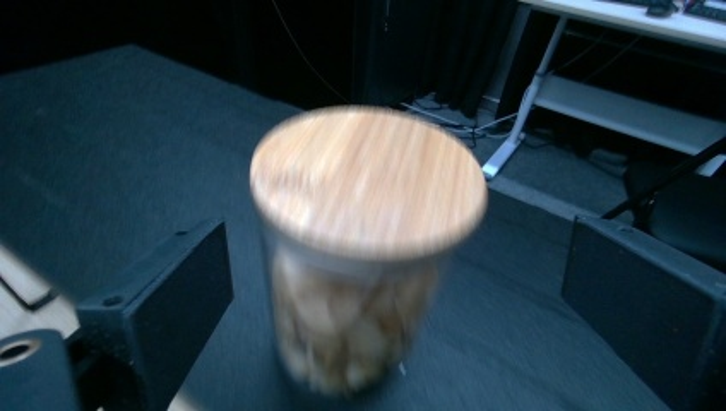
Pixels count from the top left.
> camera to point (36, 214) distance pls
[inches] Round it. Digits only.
18
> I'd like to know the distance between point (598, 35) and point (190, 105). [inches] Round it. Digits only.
76
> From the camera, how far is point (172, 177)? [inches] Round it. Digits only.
21
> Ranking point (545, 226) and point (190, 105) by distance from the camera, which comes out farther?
point (190, 105)
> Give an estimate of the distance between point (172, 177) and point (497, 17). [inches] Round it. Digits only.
74
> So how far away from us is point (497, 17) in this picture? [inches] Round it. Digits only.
73
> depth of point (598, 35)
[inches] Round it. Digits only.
70
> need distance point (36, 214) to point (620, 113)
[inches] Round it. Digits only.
85
